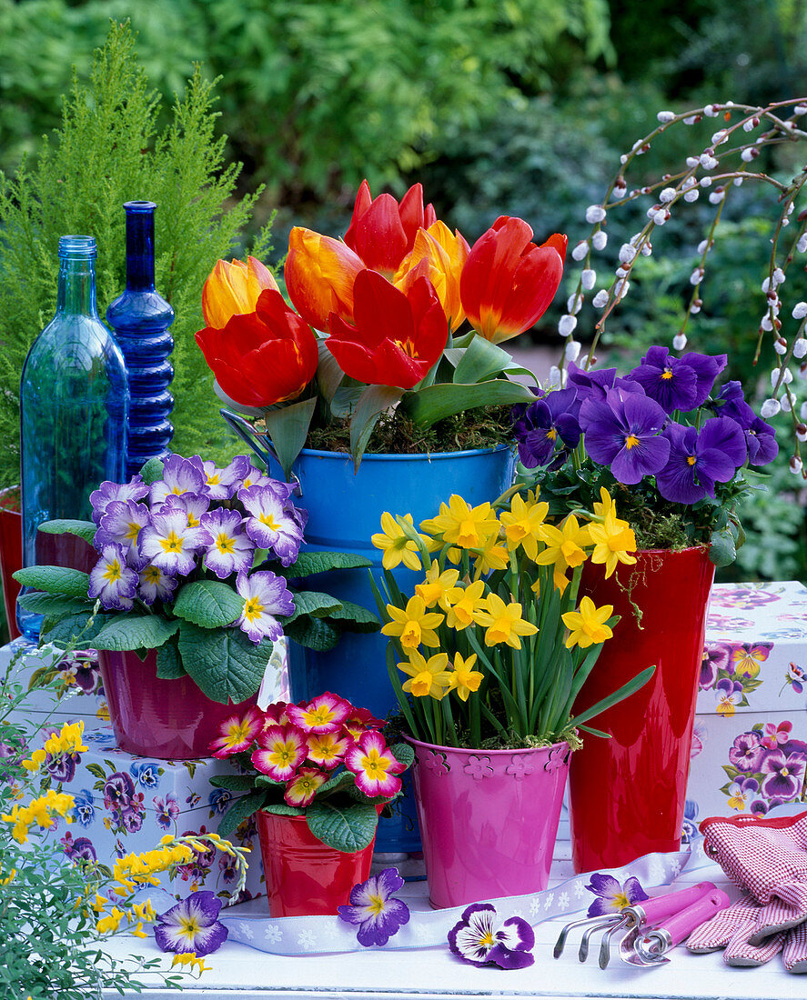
Q1. Which would need a longer box to fit in, the red glossy pot located at column 644, row 721 or the blue glass bottle located at column 68, row 419?
A) the blue glass bottle
B) the red glossy pot
A1. A)

Q2. What is the maximum extent of the blue metal bucket?
A) 27.6 centimetres
B) 40.1 centimetres
A2. A)

Q3. How wide does the hand have to open to take the purple-pink plant pot located at column 488, row 819?
A) 6.1 centimetres
B) 11.2 centimetres
A3. B)

Q4. open gripper how much for the blue glass bottle located at column 68, row 419?
A) 7.9 centimetres
B) 5.3 centimetres
C) 11.7 centimetres
A4. A)

